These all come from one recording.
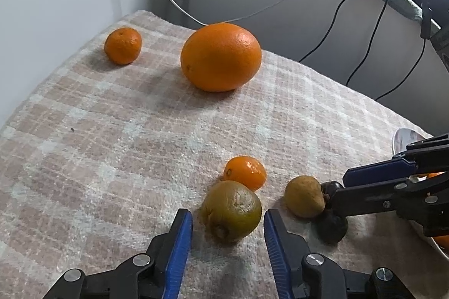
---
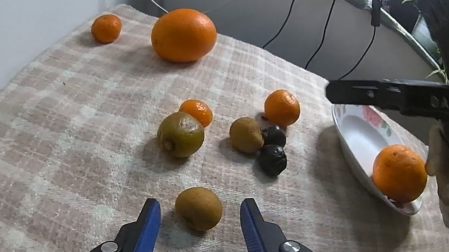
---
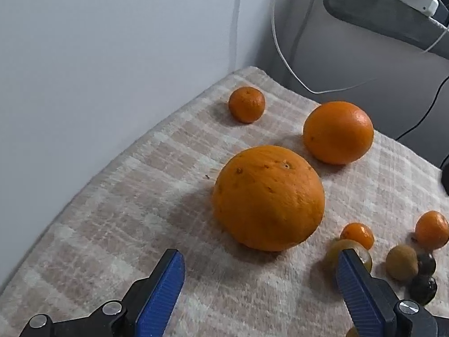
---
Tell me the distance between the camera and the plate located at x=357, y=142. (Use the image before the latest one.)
about 242 millimeters

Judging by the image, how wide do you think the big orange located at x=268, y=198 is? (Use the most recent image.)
about 68 millimeters

